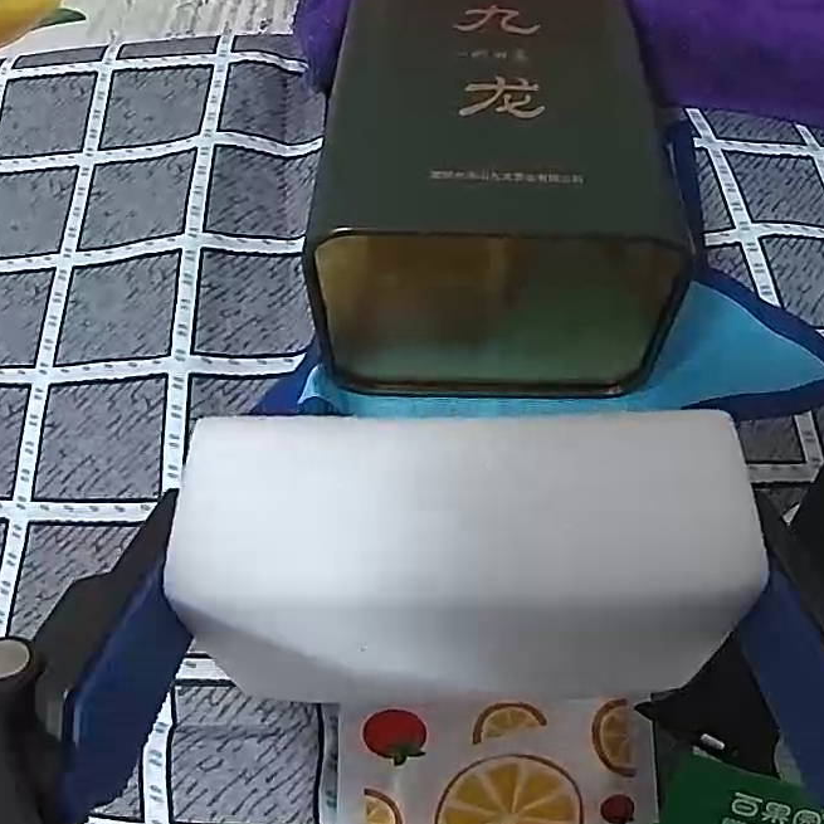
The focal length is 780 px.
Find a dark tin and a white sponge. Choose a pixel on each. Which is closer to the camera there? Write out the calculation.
Dark tin: at (498, 179), depth ≈ 15.4 cm
White sponge: at (467, 545), depth ≈ 9.2 cm
Comparison: 9.2 < 15.4
Closer to the camera: white sponge
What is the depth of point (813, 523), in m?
0.155
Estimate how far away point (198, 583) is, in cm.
8.9
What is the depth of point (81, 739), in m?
0.064
